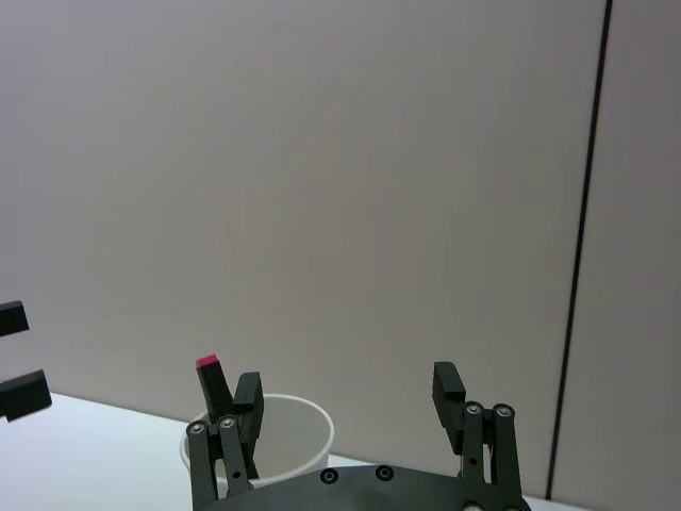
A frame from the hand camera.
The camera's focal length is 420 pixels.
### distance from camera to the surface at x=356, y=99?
approx. 13 inches

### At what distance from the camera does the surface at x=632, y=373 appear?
approx. 12 inches

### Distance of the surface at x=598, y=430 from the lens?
approx. 13 inches

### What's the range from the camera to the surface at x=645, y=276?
approx. 12 inches

